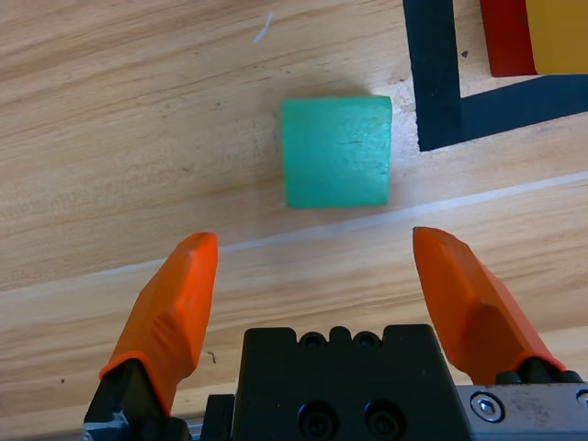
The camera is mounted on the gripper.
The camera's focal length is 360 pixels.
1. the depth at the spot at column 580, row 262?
18.8 cm
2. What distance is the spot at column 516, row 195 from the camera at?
17.7 cm
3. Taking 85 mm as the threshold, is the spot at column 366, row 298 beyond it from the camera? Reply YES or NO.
YES
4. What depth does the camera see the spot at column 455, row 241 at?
11.8 cm
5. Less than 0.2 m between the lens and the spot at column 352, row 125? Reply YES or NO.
YES
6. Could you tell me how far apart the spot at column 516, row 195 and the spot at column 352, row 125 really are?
10.3 cm
